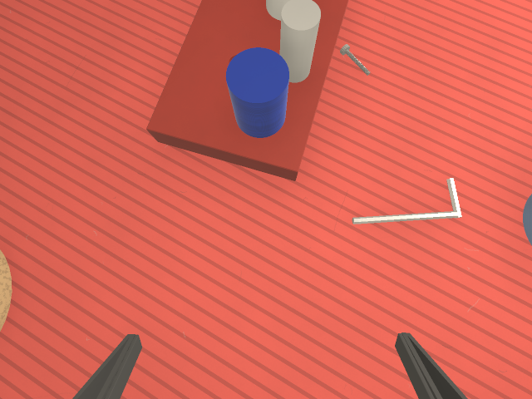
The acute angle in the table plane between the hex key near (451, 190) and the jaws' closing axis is 3°.
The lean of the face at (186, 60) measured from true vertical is 90°.
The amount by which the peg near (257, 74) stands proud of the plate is 40 mm.
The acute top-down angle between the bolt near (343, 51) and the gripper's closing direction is 53°.
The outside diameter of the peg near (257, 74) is 32 mm.
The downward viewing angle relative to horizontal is 77°.
